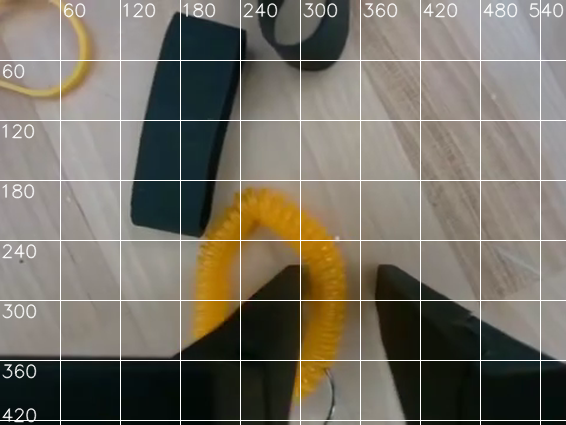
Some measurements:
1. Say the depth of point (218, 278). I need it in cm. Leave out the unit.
9.2
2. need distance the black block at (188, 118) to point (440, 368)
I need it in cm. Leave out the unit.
7.2
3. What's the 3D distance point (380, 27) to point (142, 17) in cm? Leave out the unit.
5.7
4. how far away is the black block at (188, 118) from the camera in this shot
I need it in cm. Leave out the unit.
8.6
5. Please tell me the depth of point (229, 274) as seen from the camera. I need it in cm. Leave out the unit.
9.4
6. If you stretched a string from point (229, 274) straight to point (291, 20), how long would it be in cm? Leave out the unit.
6.2
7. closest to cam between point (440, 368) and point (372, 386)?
point (440, 368)
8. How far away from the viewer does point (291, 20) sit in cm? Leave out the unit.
9.0
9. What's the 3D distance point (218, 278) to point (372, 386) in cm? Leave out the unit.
4.5
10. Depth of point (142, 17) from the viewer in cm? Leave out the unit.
9.4
